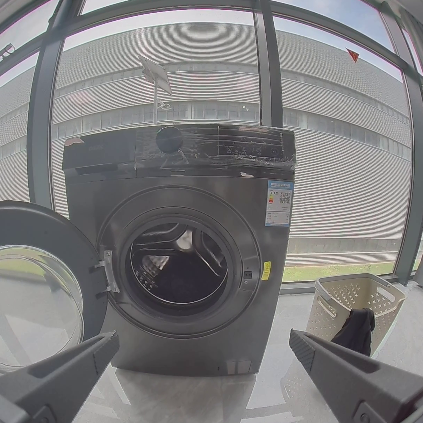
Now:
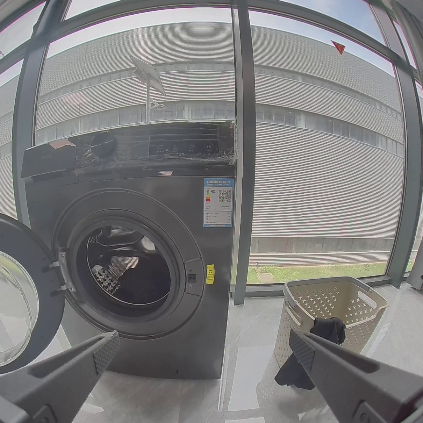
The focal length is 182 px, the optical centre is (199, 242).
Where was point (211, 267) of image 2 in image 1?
[267, 264]
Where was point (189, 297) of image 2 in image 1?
[242, 294]
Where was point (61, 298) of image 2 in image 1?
[105, 300]
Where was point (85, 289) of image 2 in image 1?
[132, 289]
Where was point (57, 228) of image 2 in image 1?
[105, 224]
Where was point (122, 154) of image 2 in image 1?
[190, 151]
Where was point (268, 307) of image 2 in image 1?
[288, 304]
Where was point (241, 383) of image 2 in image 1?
[276, 376]
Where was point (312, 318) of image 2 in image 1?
[347, 309]
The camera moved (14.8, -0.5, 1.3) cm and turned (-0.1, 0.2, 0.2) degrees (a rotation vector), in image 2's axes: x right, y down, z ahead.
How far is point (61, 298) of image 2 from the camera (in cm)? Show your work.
Match in image 1: (105, 300)
Lens distortion: too large to triangulate
Depth ≈ 44.3 cm
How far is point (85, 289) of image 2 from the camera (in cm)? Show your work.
Match in image 1: (132, 289)
Lens distortion: too large to triangulate
Depth ≈ 48.6 cm
